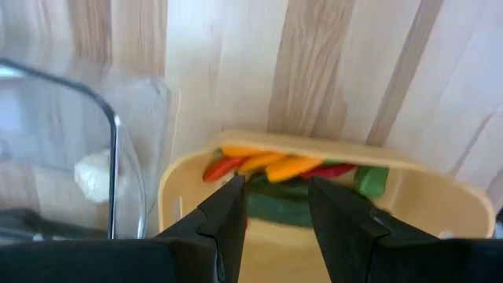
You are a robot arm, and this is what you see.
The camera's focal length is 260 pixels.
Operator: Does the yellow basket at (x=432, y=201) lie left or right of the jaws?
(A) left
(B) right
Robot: (B) right
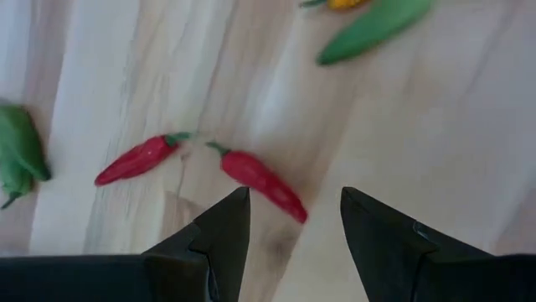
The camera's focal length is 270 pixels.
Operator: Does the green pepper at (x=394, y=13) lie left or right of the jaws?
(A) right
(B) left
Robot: (A) right
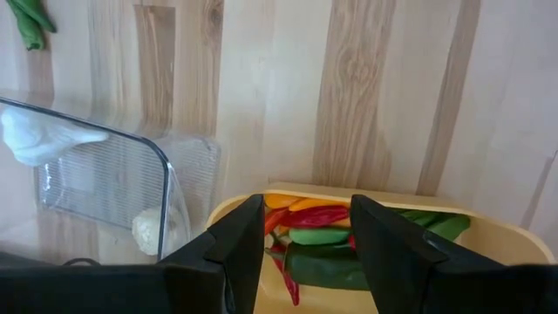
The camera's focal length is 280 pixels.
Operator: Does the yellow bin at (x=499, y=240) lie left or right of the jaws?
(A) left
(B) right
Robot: (B) right
